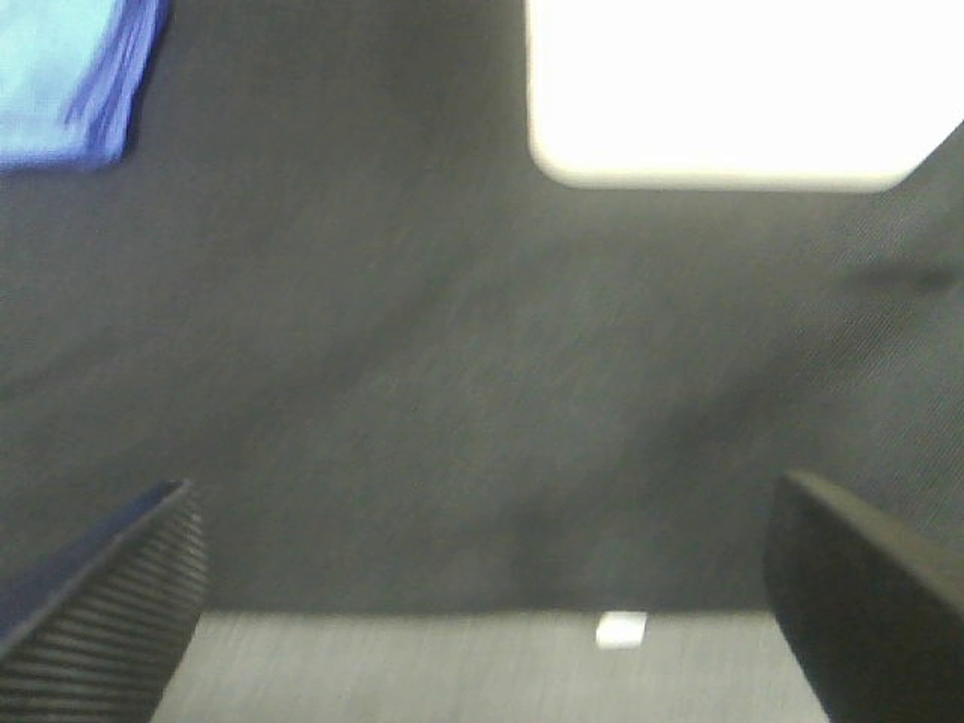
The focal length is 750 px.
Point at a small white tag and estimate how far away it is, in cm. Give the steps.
Position in the image: (618, 630)
Edges: (595, 630), (645, 630)
Size in the image = 645 - 595 = 50 px
Actual size ≈ 2.1 cm
Depth = focal length * actual size / size in the image = 750 * 2.1 / 50 = 31.5 cm
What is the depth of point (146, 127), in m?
0.435
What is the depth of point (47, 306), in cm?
38.9
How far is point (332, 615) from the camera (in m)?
0.325
